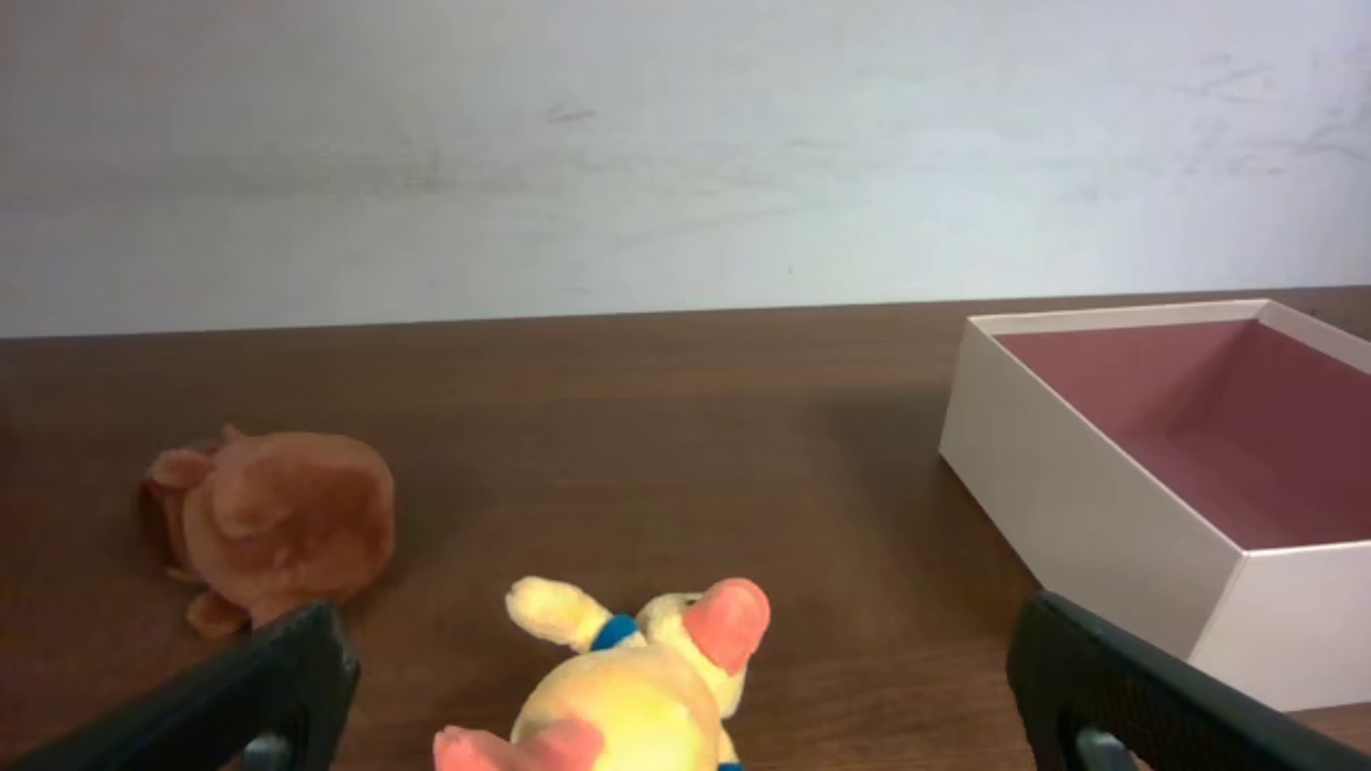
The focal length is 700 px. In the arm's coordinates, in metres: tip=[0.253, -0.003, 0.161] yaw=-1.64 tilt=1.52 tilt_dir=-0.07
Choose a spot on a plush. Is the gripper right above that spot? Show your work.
Plush: at (273, 500)
Spot straight below the gripper: below the picture
Gap right in the picture ≈ -0.174 m
Gap up in the picture ≈ 0.162 m
Picture right, in the arm's axes = (cos(yaw), sin(yaw)) = (cos(-1.64), sin(-1.64)) = (-0.069, -0.998)
Picture up, in the arm's axes = (-sin(yaw), cos(yaw)) = (0.998, -0.069)
Move = gap right * picture right + gap up * picture up = -0.174 * (-0.069, -0.998) + 0.162 * (0.998, -0.069) = (0.174, 0.162) m
New position = tip + move = (0.253, -0.003) + (0.174, 0.162) = (0.427, 0.159) m
Length of the move = sqrt(0.174^2 + 0.162^2) = 0.238 m
Lined up (within 0.02 m)? 0.238 >= 0.02, so no
